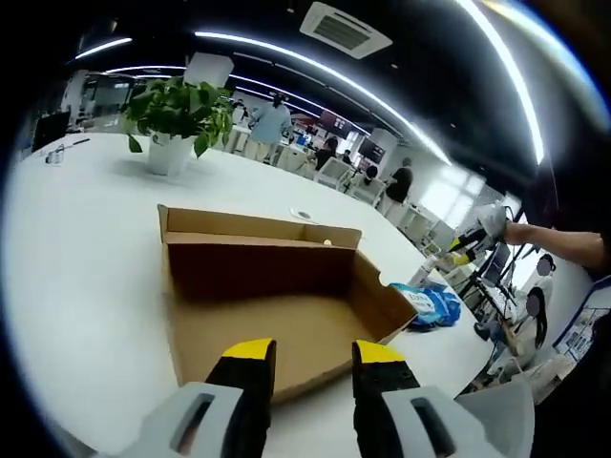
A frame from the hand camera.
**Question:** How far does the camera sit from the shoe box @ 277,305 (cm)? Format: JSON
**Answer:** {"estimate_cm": 28}

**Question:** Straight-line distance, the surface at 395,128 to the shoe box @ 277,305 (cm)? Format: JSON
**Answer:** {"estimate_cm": 561}

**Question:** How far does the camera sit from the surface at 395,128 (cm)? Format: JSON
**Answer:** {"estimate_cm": 431}

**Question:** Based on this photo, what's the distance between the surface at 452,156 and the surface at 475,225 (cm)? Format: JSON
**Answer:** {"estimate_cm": 504}

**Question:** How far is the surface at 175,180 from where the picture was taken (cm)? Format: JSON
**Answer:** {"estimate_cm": 44}

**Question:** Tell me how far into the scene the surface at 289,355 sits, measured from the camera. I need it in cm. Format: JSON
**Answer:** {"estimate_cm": 22}

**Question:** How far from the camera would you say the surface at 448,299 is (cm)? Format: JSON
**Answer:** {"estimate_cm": 46}

